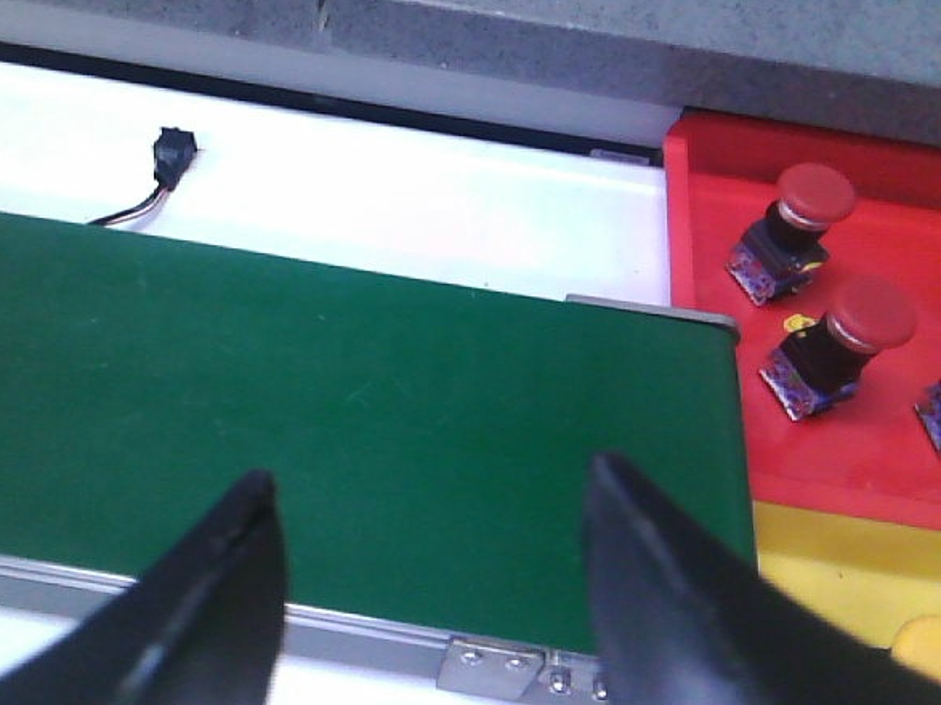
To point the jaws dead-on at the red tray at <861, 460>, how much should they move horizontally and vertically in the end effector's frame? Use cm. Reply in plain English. The alignment correction needed for the red tray at <861, 460> in the gripper's frame is 21.1 centimeters to the right and 13.7 centimeters down.
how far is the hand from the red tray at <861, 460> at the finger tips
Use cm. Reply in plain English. The distance separating the red tray at <861, 460> from the fingertips is 35.0 centimeters.
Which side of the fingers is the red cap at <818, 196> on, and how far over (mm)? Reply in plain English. The arm's lateral step to align the jaws with the red cap at <818, 196> is 189 millimeters to the right.
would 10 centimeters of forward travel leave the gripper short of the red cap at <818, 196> yes
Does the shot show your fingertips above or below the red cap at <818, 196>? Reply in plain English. In the shot, the fingertips are below the red cap at <818, 196>.
